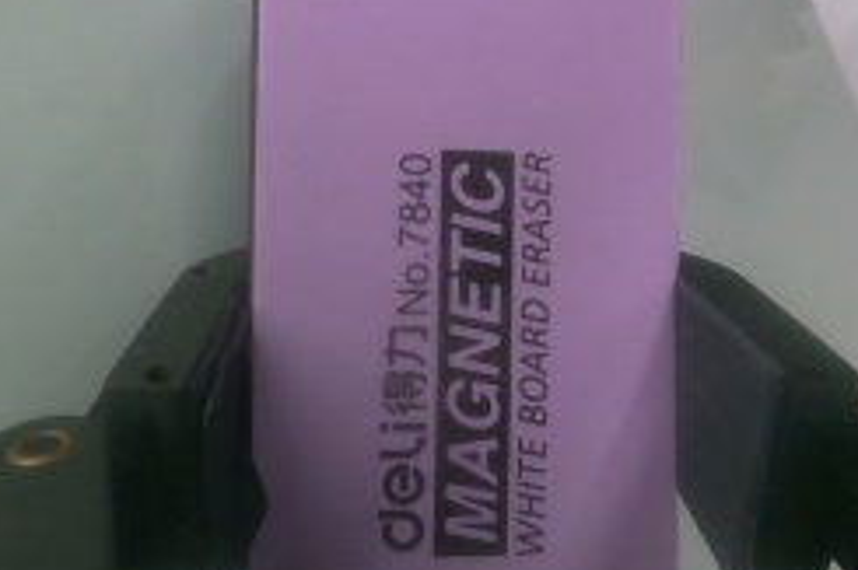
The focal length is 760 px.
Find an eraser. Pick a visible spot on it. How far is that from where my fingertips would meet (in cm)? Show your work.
Where the fingertips would meet: at (443, 309), depth ≈ 11.4 cm
Eraser: at (467, 103), depth ≈ 8.4 cm
Forward = object depth - fingertip depth = 8.4 - 11.4 = -3.0 cm
Right of the fingertips ≈ 0.0 cm
Down from the fingertips ≈ -2.5 cm
Straight-line distance = √(forward² + right² + down²) = √((-3.0)² + 0.0² + (-2.5)²) = 3.9 cm
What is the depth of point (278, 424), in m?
0.08
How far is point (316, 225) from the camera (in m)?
0.08
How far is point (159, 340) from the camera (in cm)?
7.6
